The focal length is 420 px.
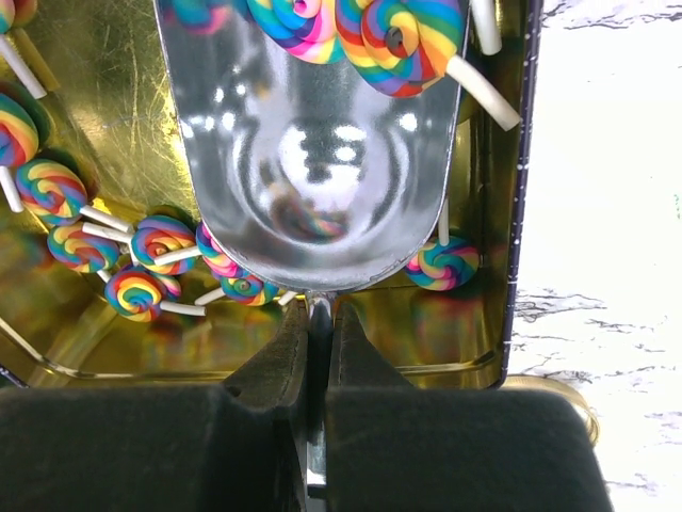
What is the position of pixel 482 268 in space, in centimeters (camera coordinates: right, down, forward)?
(4.8, 0.4, 14.6)

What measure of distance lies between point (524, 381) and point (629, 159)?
0.118 metres

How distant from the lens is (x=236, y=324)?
179 millimetres

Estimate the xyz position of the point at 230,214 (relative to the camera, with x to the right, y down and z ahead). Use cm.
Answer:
(-2.8, -1.1, 10.3)

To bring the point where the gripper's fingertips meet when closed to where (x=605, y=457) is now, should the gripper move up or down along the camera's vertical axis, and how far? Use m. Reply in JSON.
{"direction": "down", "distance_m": 0.099}

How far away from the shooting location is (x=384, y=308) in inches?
6.61

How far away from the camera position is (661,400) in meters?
0.208

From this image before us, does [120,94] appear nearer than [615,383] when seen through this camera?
Yes

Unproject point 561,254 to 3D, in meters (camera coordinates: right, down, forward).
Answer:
(0.082, -0.001, 0.157)

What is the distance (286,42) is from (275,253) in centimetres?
4.8

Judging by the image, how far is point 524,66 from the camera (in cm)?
8.9

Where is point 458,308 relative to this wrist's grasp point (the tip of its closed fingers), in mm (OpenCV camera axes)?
(49, -1, 7)

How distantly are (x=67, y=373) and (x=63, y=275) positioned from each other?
42 mm

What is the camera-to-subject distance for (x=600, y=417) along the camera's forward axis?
22.2 cm

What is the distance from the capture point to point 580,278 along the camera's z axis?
6.45 inches

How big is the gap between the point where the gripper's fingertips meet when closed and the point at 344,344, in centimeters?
4.6

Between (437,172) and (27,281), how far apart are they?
0.167 meters

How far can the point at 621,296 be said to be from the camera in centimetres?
16.7

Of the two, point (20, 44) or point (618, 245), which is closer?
point (20, 44)

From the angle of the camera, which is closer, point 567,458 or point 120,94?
point 567,458

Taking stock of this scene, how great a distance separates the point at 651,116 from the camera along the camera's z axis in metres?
0.123

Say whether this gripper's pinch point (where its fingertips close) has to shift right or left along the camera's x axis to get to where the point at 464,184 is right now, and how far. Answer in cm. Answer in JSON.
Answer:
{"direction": "right", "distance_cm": 4.6}

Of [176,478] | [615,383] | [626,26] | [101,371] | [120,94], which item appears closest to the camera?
[176,478]

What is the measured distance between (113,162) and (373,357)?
4.59 inches

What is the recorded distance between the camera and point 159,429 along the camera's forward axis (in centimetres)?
3.2

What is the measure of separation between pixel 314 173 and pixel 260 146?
0.014 meters

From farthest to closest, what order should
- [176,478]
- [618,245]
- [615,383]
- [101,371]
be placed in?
1. [615,383]
2. [101,371]
3. [618,245]
4. [176,478]
